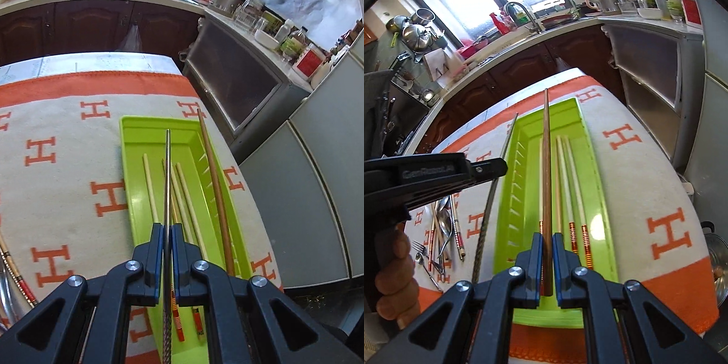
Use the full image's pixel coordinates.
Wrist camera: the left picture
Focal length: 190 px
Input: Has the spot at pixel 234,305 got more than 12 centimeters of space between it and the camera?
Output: no
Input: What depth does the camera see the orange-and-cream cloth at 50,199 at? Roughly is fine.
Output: approximately 18 centimeters
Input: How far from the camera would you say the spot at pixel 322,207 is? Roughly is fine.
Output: approximately 44 centimeters
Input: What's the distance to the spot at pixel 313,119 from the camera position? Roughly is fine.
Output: approximately 43 centimeters
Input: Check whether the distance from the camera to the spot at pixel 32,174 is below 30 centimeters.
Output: yes
